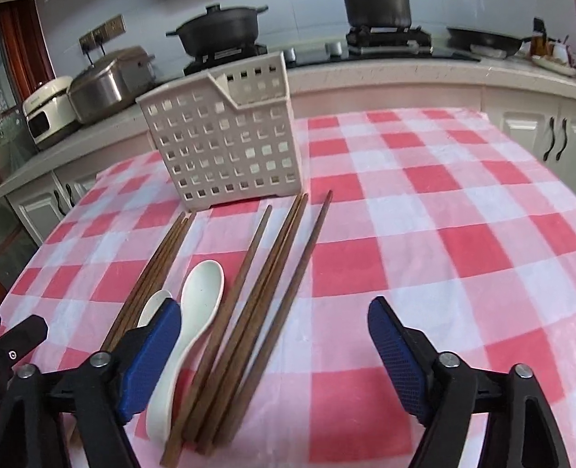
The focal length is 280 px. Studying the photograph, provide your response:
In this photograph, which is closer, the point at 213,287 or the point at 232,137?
the point at 213,287

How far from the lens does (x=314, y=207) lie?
288mm

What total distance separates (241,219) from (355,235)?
4.72 inches

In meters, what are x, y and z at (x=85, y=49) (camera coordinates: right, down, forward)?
(-0.897, -0.832, 0.827)

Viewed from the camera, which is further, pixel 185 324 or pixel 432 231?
pixel 432 231

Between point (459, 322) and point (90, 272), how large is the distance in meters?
0.368

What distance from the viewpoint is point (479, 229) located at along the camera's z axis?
0.216 meters

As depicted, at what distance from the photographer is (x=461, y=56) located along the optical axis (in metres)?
0.499

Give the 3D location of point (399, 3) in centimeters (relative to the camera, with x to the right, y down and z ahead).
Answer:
(29.9, -59.3, 51.3)

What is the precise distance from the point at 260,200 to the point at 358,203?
0.109 meters

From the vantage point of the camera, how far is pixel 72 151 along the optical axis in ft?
1.813

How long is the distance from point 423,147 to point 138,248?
38.9 cm

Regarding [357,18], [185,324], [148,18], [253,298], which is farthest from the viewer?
[148,18]

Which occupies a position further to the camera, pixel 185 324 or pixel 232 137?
pixel 232 137

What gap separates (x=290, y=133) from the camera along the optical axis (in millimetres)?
263

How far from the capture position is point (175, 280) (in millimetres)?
241

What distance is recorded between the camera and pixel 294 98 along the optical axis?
49.4 centimetres

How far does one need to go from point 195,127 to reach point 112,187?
1.078 ft

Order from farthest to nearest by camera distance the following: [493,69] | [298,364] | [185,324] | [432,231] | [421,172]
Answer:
[493,69] → [421,172] → [432,231] → [185,324] → [298,364]

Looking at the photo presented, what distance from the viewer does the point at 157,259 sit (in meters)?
0.264

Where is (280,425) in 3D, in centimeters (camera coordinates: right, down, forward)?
(-0.3, 10.8, 13.4)

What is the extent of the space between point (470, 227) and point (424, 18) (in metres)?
1.063

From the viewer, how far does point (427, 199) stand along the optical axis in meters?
0.263
